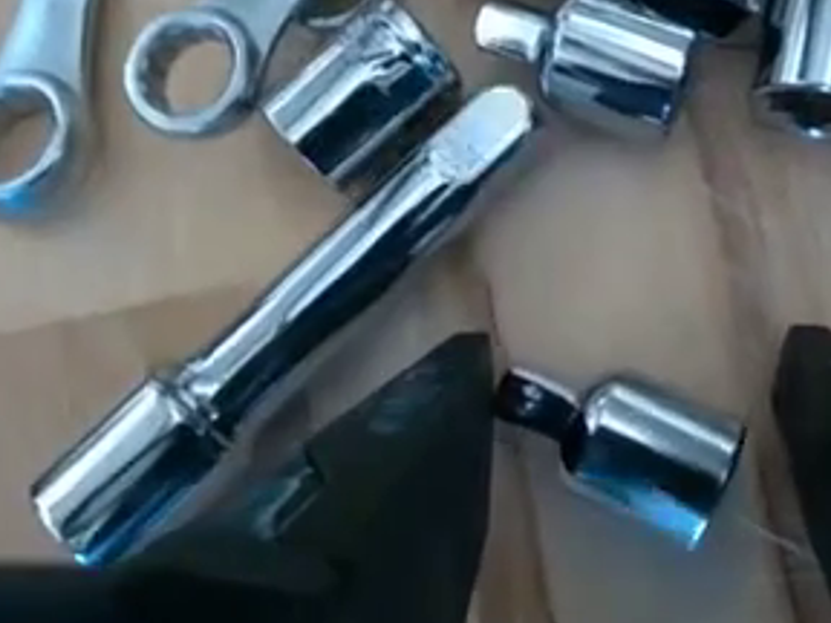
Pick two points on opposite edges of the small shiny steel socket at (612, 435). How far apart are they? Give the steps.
Actual size ≈ 1.3 cm
Edges: (585, 491), (641, 378)
Size in the image = √((641 - 585)² + (491 - 378)²) = 126 px
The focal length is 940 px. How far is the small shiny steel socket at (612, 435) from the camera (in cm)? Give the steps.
Distance = focal length × actual size / size in the image = 940 × 1.3 / 126 = 9.7 cm
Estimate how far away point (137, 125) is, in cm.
11.8
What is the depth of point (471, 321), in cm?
10.9
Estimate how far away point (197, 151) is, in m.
0.117
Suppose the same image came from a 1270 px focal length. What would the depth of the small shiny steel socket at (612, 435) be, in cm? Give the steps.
Distance = focal length × actual size / size in the image = 1270 × 1.3 / 126 = 13.1 cm
